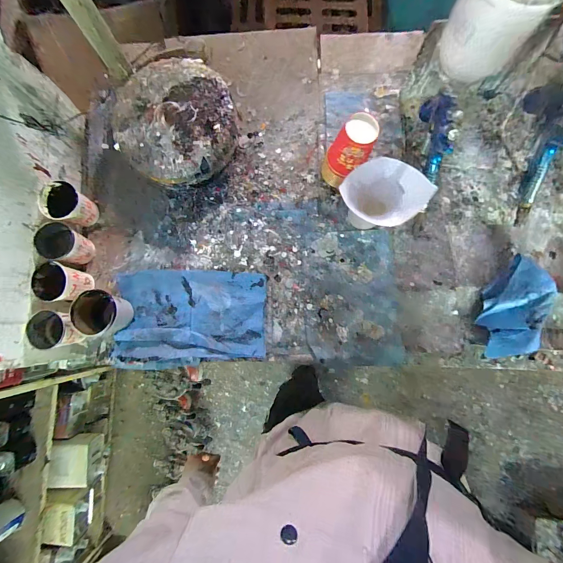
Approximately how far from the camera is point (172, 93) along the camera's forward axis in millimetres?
525

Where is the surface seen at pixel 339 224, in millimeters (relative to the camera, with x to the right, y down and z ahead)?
(108, -108, 573)

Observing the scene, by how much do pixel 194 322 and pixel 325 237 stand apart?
29.2 centimetres

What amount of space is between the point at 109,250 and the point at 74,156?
0.585ft

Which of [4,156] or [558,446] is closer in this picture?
[4,156]

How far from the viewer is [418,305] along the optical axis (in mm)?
537

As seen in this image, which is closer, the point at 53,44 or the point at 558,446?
the point at 53,44

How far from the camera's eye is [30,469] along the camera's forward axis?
754mm

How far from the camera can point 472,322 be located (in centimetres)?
53.3

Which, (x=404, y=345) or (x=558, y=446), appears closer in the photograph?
(x=404, y=345)

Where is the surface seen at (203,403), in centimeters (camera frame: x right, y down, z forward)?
(-33.0, 50.9, 124.0)

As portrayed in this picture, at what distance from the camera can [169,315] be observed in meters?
0.551

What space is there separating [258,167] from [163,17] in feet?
1.819

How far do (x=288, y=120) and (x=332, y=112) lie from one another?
0.289 ft

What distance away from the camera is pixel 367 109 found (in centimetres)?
60.1

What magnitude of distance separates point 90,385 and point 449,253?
1147 mm

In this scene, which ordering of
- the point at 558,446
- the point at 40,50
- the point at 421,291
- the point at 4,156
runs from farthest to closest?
the point at 558,446, the point at 40,50, the point at 421,291, the point at 4,156

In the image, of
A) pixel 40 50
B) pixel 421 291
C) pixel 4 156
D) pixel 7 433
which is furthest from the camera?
pixel 7 433

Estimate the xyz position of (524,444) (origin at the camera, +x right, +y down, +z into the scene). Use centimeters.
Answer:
(98.6, 66.3, 124.7)

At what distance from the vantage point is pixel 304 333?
546 mm

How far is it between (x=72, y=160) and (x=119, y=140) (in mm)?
104

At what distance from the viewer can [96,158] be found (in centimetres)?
57.1

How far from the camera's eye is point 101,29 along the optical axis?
1.549 ft
